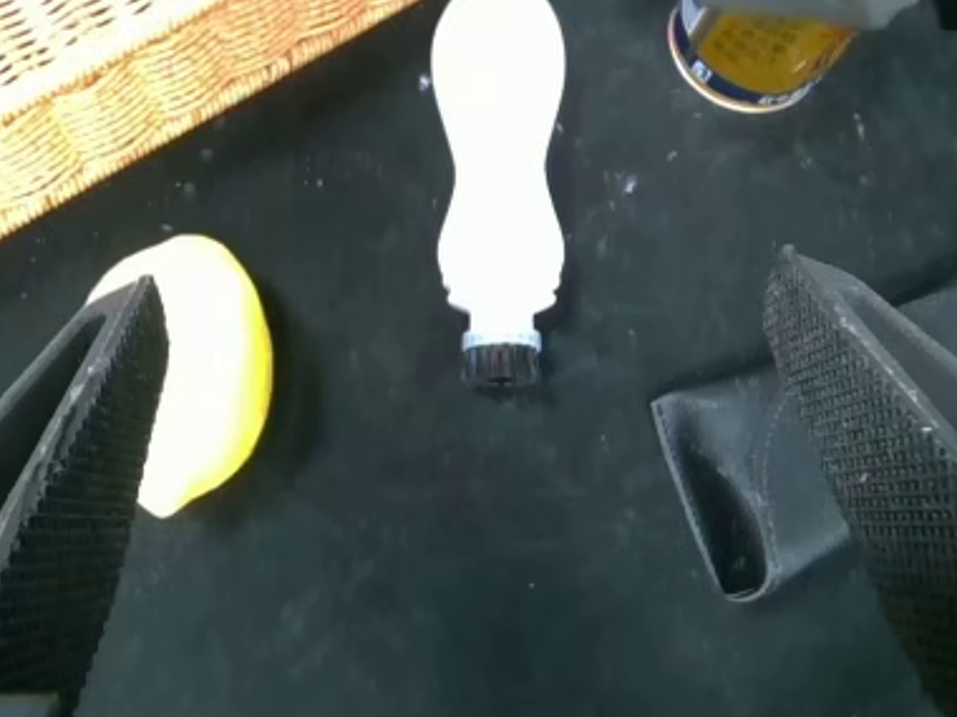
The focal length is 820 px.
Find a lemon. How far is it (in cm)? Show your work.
Pixel: (217, 368)
Edges: (161, 246), (221, 485)
Size in pixels = √((221 − 161)² + (485 − 246)²) = 246 px
Physical size ≈ 8.0 cm
Distance from the camera = focal length × physical size ÷ size in pixels = 820 × 8.0 ÷ 246 = 26.7 cm
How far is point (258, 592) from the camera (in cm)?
27.4
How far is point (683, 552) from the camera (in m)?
0.282
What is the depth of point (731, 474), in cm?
26.8
